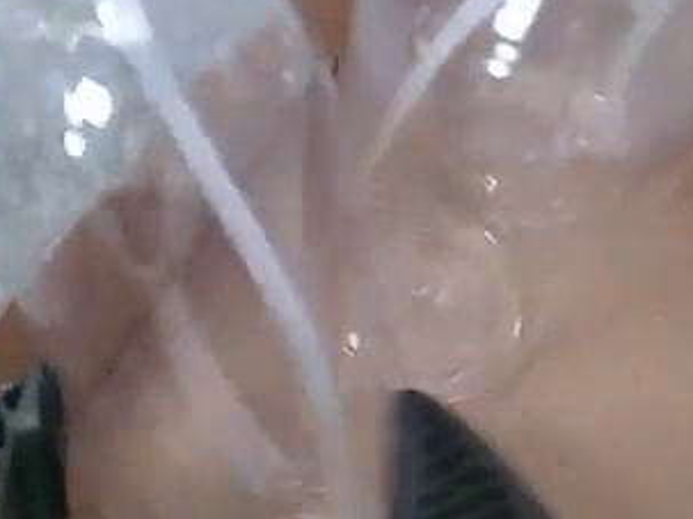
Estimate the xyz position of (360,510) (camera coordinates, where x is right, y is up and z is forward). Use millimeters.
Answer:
(2, -39, 163)

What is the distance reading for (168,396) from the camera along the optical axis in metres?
0.16

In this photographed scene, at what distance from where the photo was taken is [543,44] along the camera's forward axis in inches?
4.31

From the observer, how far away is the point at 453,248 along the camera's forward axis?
0.618 ft

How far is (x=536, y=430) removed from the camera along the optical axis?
0.597 ft

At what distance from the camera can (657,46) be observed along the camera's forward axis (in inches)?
4.28

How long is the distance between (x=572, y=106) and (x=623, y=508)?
3.45 inches

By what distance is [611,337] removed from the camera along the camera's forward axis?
19.0 cm

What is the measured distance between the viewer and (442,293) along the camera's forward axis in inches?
7.30

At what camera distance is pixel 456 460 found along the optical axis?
0.12 metres

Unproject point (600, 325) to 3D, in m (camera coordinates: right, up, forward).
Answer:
(0.045, -0.012, 0.191)

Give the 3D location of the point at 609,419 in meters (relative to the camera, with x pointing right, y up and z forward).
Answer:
(0.045, -0.027, 0.184)

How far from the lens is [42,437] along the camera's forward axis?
113 mm
